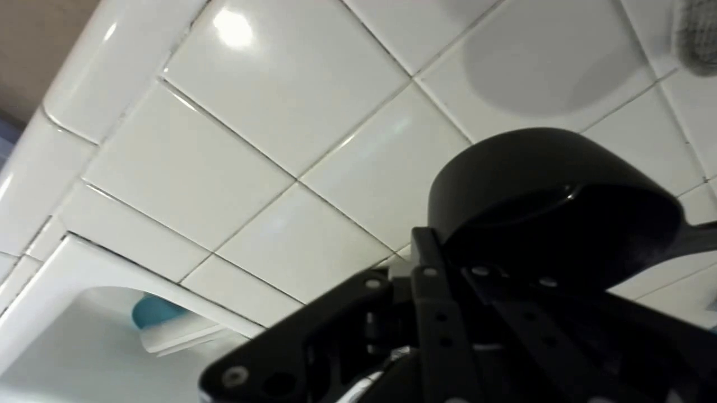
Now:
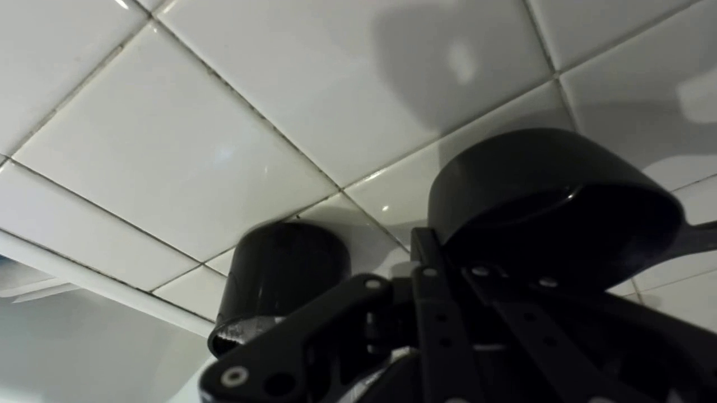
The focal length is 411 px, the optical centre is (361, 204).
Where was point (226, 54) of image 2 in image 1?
[328, 186]
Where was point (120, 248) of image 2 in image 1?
[259, 297]
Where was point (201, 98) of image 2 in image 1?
[314, 208]
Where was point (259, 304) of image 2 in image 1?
hidden
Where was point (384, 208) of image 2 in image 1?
hidden
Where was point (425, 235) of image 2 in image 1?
on the gripper
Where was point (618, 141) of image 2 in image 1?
hidden
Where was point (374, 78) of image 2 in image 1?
[405, 187]
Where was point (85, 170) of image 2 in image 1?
[248, 252]
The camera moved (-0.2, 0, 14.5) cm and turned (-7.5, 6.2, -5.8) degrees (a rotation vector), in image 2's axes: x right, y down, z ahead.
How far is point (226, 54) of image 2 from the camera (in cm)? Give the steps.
Match in image 1: (328, 186)
Lens distortion: small
With the camera's turn undone = (328, 186) rotated by (7.5, -6.2, 5.8) degrees = (287, 125)
Disparity in y = 125 - 54 = 71 px
Pixels from centre = 125 - 204 = -79 px
Depth = (focal length * move down - pixels from centre * move ahead) / disparity = (411 * 0 - (-79) * 14.5) / 71 = (0 - (-1145.5)) / 71 = 1145.5 / 71 = 16.1 cm
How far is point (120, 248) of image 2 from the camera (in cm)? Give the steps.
Match in image 1: (259, 297)
Lens distortion: small
With the camera's turn undone = (259, 297) rotated by (7.5, -6.2, 5.8) degrees = (206, 231)
Disparity in x = 206 - 120 = 86 px
Pixels from centre = 206 - 361 = -155 px
Depth = (focal length * move right - pixels from centre * move ahead) / disparity = (411 * (-0.2) - (-155) * 14.5) / 86 = (-82.2 - (-2247.5)) / 86 = 2165.3 / 86 = 25.2 cm
